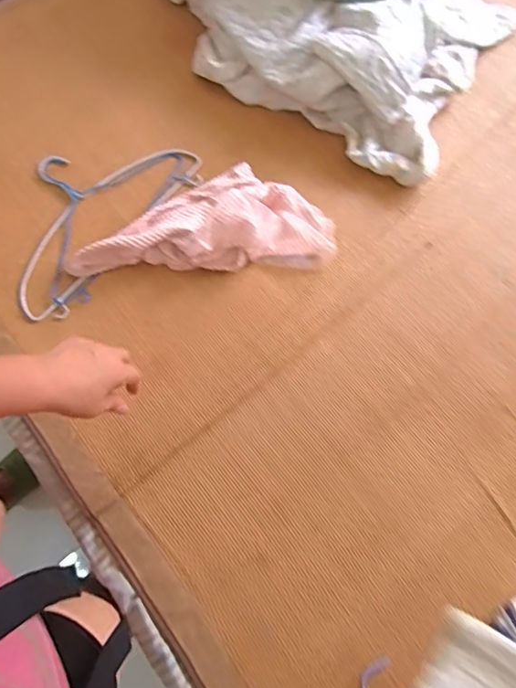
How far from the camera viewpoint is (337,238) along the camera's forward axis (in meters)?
0.947

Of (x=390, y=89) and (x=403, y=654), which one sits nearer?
(x=403, y=654)

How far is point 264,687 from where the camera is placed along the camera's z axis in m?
0.801

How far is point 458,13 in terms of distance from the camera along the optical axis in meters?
1.029

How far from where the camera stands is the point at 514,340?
0.962 metres

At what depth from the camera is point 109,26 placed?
3.308 ft

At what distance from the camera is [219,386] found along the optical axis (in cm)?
86.0

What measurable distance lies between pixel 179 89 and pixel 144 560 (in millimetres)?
858

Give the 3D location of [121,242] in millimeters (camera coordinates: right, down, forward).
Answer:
(-232, -175, 850)

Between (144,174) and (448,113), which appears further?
(448,113)

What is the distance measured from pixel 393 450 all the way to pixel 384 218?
41.8 cm

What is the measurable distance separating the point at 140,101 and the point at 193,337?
19.60 inches

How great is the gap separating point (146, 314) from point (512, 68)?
0.956 m

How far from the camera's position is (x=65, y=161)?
931 mm

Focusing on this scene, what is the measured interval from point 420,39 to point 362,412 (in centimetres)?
70.1

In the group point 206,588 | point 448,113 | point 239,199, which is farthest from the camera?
point 448,113

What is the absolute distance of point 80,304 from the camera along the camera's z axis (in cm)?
86.9

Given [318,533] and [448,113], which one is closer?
[318,533]

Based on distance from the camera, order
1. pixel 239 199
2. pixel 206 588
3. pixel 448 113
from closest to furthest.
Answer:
pixel 206 588 < pixel 239 199 < pixel 448 113

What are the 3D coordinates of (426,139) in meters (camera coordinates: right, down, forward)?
(0.312, -0.386, 0.960)

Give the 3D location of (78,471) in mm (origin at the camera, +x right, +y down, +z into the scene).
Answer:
(-276, 191, 800)

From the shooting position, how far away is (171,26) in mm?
1045

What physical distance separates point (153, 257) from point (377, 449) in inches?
19.40
